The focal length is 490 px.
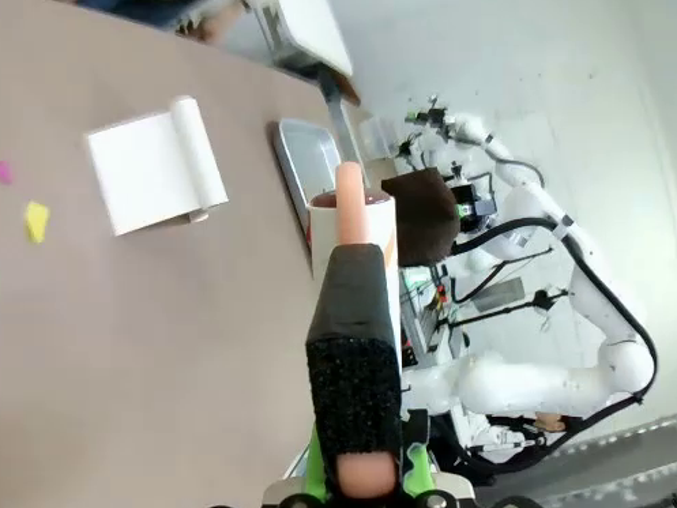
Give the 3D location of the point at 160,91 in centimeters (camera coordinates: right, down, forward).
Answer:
(-21.6, -20.1, 55.8)

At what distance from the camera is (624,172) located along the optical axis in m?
3.493

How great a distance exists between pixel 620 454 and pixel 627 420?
320mm

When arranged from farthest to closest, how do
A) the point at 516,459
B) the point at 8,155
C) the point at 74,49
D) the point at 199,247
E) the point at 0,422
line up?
the point at 516,459
the point at 199,247
the point at 74,49
the point at 8,155
the point at 0,422

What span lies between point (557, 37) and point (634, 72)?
688 millimetres

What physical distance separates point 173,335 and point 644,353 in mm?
889

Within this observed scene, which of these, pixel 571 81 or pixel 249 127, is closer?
pixel 249 127

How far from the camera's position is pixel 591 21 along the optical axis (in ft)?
11.070

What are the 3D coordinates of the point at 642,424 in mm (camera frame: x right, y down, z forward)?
(2741, 1475, 3675)

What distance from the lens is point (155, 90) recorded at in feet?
1.799

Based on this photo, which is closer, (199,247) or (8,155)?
(8,155)

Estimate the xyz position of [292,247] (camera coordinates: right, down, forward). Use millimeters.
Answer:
(-74, -11, 794)

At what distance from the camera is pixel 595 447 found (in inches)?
148.45

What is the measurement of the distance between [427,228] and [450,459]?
6.681 ft

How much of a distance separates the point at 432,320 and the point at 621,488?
94.83 inches

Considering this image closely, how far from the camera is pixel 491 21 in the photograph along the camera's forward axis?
3.632 metres

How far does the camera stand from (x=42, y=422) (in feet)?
0.976

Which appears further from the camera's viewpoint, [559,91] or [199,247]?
[559,91]

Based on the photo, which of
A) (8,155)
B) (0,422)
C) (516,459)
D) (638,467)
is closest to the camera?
(0,422)

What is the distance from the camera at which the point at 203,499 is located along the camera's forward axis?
42.7cm

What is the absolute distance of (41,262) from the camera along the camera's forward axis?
1.115ft

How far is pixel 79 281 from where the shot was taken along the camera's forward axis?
374 mm
